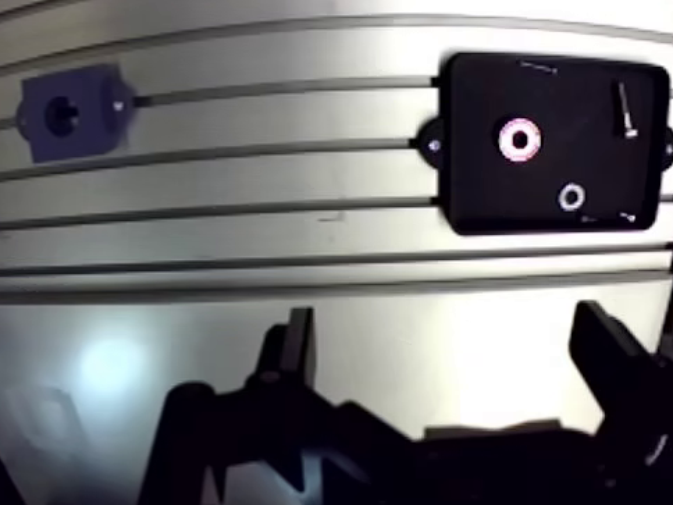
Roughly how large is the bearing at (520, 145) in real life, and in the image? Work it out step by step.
Real span ≈ 3.5 cm
Opposite edges: (520, 118), (520, 162)
Span in pixels = 162 - 118 = 44 px
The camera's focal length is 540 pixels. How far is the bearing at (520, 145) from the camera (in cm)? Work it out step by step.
Distance from the camera = focal length · real span / span in pixels = 540 · 3.5 / 44 = 43.0 cm
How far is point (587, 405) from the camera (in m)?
0.520
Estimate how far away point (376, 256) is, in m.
0.468
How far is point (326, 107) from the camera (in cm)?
41.3
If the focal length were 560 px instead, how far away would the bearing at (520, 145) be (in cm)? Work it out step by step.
Distance from the camera = focal length · real span / span in pixels = 560 · 3.5 / 44 = 44.5 cm
